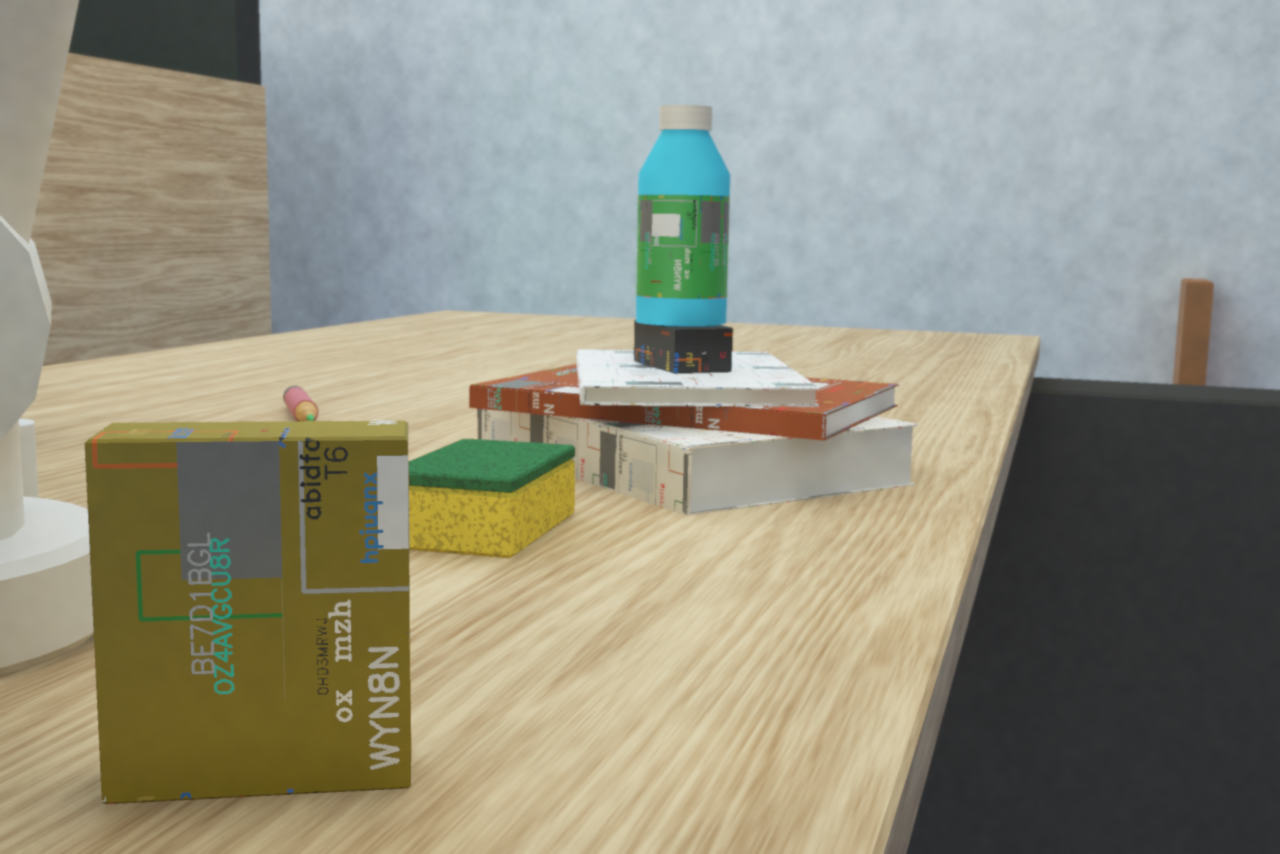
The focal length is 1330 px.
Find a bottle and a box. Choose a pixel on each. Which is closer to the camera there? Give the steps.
Bottle: at (683, 223), depth ≈ 73.1 cm
Box: at (250, 608), depth ≈ 31.9 cm
Depths: 31.9 < 73.1
Closer: box
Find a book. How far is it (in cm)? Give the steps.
Location: (701, 389)
Edges: (578, 377), (806, 379)
Span in the image = √((806 - 578)² + (379 - 377)²) = 228 px
Real span ≈ 12.2 cm
Distance from the camera = focal length · real span / span in the image = 1330 · 12.2 / 228 = 71.2 cm
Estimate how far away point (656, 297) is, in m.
0.742
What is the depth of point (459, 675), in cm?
41.6
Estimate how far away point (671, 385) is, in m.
0.683
